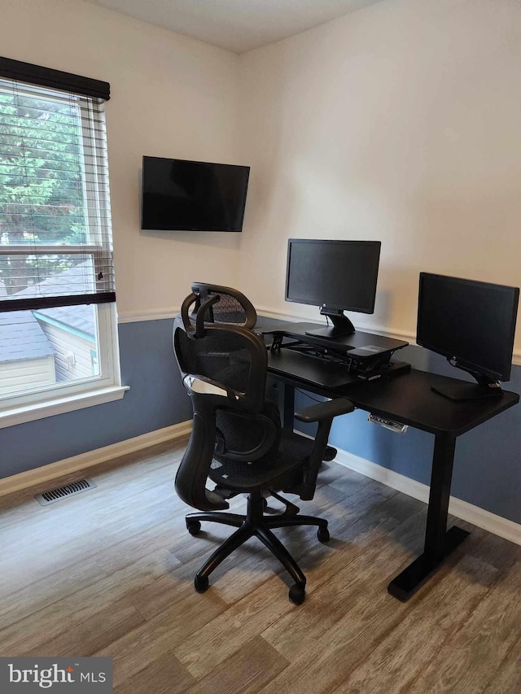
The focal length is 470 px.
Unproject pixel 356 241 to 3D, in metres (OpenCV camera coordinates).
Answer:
(0.47, -0.52, 2.30)

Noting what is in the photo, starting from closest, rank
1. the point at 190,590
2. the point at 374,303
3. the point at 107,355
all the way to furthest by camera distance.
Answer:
the point at 190,590
the point at 374,303
the point at 107,355

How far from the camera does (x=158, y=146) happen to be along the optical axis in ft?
9.27

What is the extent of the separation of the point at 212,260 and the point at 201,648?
2.34 meters

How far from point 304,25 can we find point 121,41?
103cm

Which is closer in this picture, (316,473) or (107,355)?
(316,473)

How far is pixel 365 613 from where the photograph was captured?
69.4 inches

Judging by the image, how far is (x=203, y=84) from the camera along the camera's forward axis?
9.71 ft

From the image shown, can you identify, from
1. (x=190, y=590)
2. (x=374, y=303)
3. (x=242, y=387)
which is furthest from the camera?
(x=374, y=303)

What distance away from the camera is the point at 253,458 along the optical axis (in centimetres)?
171

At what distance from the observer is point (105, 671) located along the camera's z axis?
4.98 ft

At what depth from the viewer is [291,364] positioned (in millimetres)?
2281

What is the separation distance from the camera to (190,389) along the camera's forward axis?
168cm

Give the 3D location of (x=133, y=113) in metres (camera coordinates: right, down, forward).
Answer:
(-0.73, -1.35, 2.69)

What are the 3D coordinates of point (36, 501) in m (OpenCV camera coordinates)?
(-1.18, 0.81, 2.45)

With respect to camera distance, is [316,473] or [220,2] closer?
[316,473]

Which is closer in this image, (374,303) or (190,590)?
(190,590)

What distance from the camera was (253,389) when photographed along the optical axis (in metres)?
1.51

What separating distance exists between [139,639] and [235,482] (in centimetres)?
63

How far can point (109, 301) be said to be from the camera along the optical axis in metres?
2.77

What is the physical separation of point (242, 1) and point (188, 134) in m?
0.80

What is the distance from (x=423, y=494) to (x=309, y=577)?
89 centimetres

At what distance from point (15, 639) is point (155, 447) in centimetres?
150
